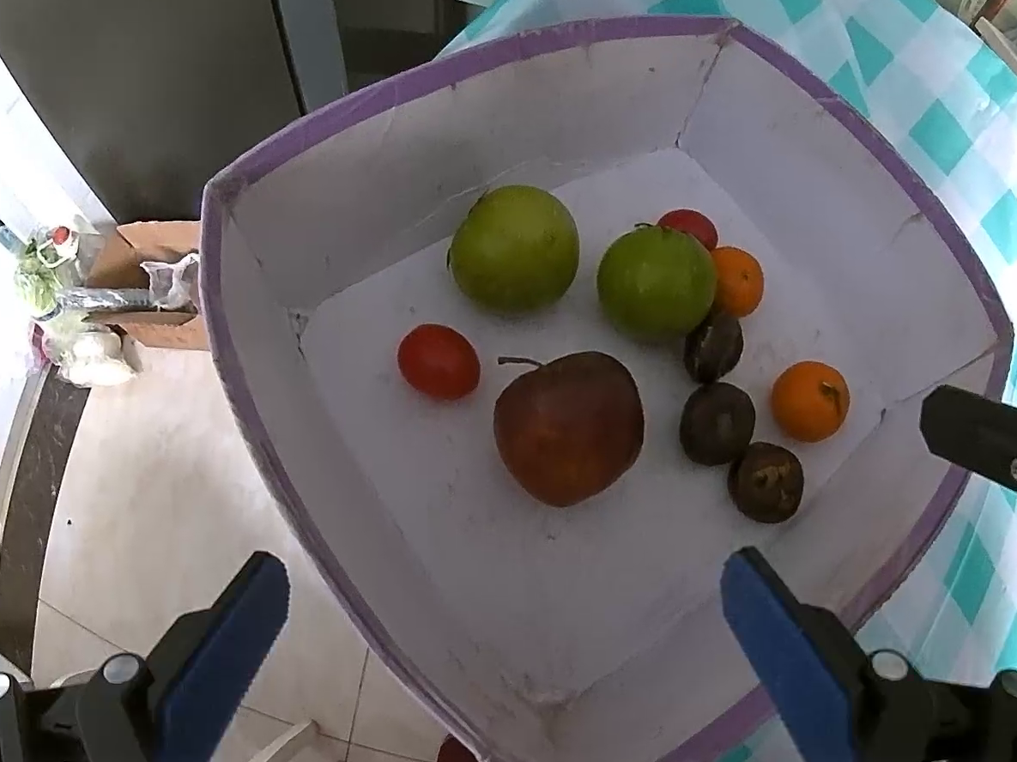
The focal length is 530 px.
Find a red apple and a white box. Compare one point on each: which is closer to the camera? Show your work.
Red apple: pixel (567, 428), depth ≈ 19.9 cm
White box: pixel (372, 188), depth ≈ 22.0 cm
Comparison: 19.9 < 22.0
Closer to the camera: red apple
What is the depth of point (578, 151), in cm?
28.5
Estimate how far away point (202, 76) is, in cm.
48.4
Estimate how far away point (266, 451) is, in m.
0.14
